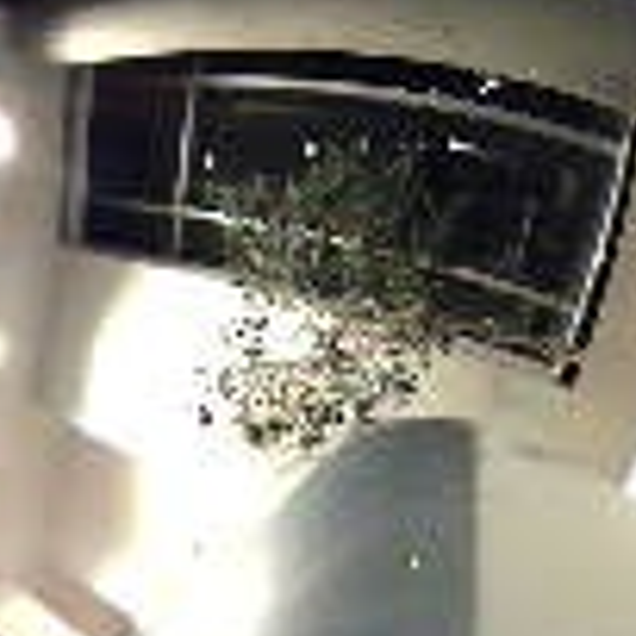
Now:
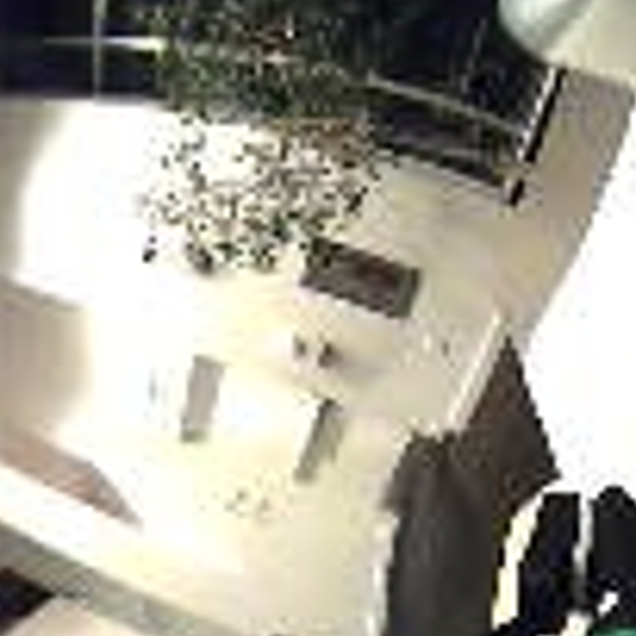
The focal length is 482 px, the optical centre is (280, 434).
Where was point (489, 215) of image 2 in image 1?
[539, 401]
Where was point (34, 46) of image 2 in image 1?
[119, 207]
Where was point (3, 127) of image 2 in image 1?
[82, 279]
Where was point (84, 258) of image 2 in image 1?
[143, 414]
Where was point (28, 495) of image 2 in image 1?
out of view
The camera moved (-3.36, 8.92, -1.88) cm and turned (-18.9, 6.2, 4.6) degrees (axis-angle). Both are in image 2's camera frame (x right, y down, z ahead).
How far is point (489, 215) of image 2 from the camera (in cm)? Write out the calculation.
Same point in image 1: (539, 401)
Lens distortion: too large to triangulate
Depth by eye ≈ 233.5 cm
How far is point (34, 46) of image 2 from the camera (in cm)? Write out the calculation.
Same point in image 1: (119, 207)
Lens distortion: too large to triangulate
Depth by eye ≈ 255.0 cm
